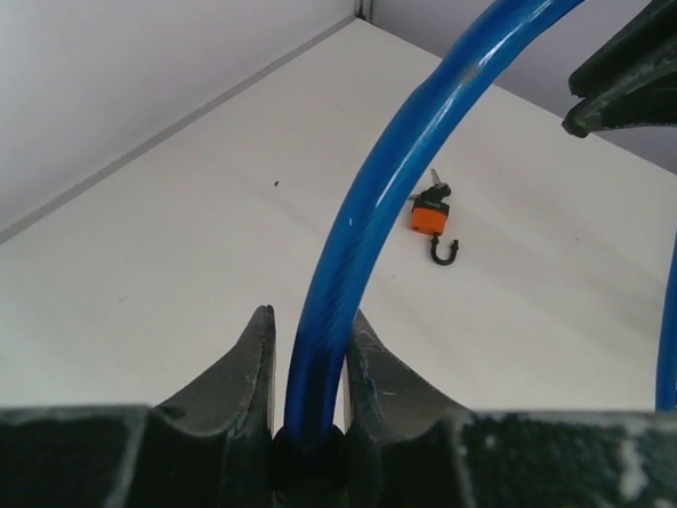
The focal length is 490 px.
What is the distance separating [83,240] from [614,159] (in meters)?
0.749

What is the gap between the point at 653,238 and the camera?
2.145 feet

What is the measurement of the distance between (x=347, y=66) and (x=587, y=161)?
405 millimetres

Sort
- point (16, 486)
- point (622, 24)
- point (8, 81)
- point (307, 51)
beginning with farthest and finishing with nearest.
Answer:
point (307, 51) > point (622, 24) > point (8, 81) > point (16, 486)

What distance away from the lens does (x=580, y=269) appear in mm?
618

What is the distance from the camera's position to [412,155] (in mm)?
110

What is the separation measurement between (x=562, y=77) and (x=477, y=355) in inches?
20.11

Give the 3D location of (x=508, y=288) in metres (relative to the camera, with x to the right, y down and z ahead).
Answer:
(0.203, 0.041, 0.597)

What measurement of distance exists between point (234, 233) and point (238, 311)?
11.2cm

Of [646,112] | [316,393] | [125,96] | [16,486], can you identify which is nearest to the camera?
[16,486]

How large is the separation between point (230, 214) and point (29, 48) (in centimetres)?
28.6

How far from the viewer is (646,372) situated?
0.544 metres

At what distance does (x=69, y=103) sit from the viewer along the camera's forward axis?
59.2cm

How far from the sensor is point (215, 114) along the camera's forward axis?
0.747 meters

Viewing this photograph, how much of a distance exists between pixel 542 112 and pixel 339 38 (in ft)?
1.219

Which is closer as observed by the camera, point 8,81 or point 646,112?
point 646,112

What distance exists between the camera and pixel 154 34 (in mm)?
634

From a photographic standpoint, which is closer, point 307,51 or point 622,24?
point 622,24

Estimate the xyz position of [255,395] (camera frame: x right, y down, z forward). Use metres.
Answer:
(-0.014, 0.024, 0.082)

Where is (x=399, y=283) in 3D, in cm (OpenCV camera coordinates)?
(7.1, 3.6, 59.0)

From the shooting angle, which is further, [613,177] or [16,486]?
[613,177]

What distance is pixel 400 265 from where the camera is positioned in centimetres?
60.6

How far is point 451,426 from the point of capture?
3.4cm
